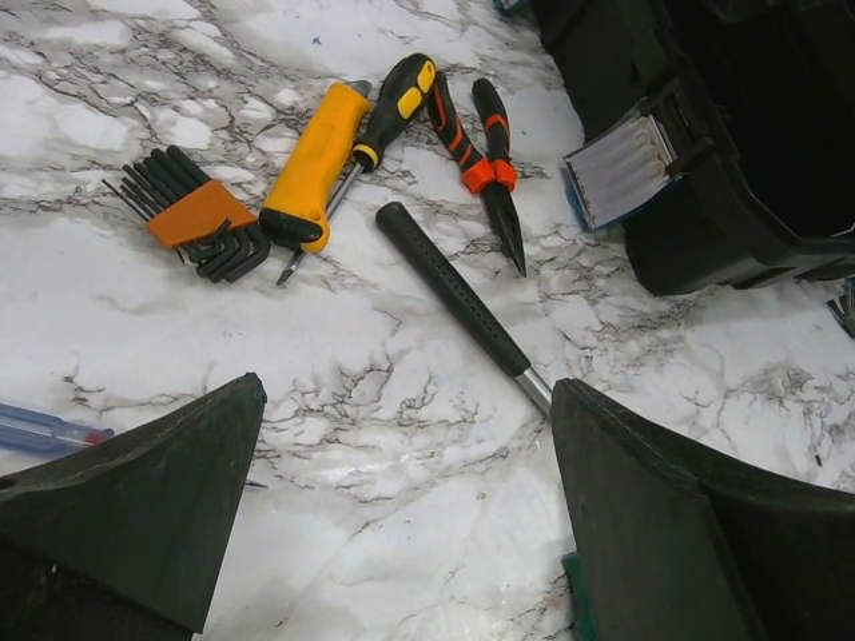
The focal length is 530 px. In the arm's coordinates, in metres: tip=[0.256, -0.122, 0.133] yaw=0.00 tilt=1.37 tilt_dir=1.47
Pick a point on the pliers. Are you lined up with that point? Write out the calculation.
Pliers: at (488, 176)
Where the gripper would land if lowered straight down: (307, 470)
Gap right in the image ~ 0.094 m
Gap up in the image ~ 0.197 m
Image right, in the arm's axes = (cos(yaw), sin(yaw)) = (cos(0.00), sin(0.00)) = (1.000, 0.000)
Image up, in the arm's axes = (-sin(yaw), cos(yaw)) = (0.000, 1.000)
Move = gap right * image right + gap up * image up = 0.094 * (1.000, 0.000) + 0.197 * (0.000, 1.000) = (0.094, 0.197) m
New position = tip + move = (0.256, -0.122) + (0.094, 0.197) = (0.350, 0.075) m
Length of the move = sqrt(0.094**2 + 0.197**2) = 0.218 m
Lined up (within 0.02 m)? 0.218 >= 0.02, so no
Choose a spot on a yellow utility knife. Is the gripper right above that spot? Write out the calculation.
Yellow utility knife: at (295, 206)
Where the gripper would land if lowered straight down: (307, 470)
Gap right in the image ~ -0.026 m
Gap up in the image ~ 0.127 m
Image right, in the arm's axes = (cos(yaw), sin(yaw)) = (cos(0.00), sin(0.00)) = (1.000, 0.000)
Image up, in the arm's axes = (-sin(yaw), cos(yaw)) = (0.000, 1.000)
Move = gap right * image right + gap up * image up = -0.026 * (1.000, 0.000) + 0.127 * (0.000, 1.000) = (-0.026, 0.127) m
New position = tip + move = (0.256, -0.122) + (-0.026, 0.127) = (0.230, 0.005) m
Length of the move = sqrt((-0.026)**2 + 0.127**2) = 0.130 m
Lined up (within 0.02 m)? 0.130 >= 0.02, so no
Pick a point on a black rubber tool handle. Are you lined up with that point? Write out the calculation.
Black rubber tool handle: at (396, 223)
Where the gripper would land if lowered straight down: (307, 470)
Gap right in the image ~ 0.033 m
Gap up in the image ~ 0.142 m
Image right, in the arm's axes = (cos(yaw), sin(yaw)) = (cos(0.00), sin(0.00)) = (1.000, 0.000)
Image up, in the arm's axes = (-sin(yaw), cos(yaw)) = (0.000, 1.000)
Move = gap right * image right + gap up * image up = 0.033 * (1.000, 0.000) + 0.142 * (0.000, 1.000) = (0.033, 0.142) m
New position = tip + move = (0.256, -0.122) + (0.033, 0.142) = (0.289, 0.020) m
Length of the move = sqrt(0.033**2 + 0.142**2) = 0.146 m
Lined up (within 0.02 m)? 0.146 >= 0.02, so no
